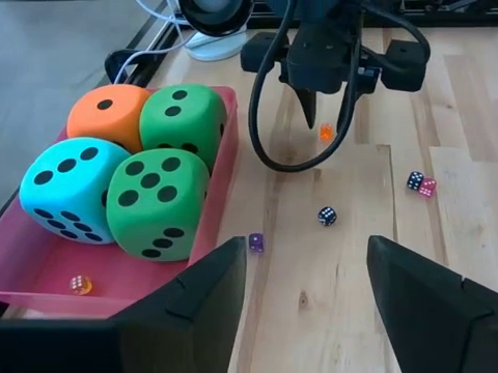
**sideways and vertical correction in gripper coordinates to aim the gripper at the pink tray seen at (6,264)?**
left 0.263 metres, then down 0.115 metres

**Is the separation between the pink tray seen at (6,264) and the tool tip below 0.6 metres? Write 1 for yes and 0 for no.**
1

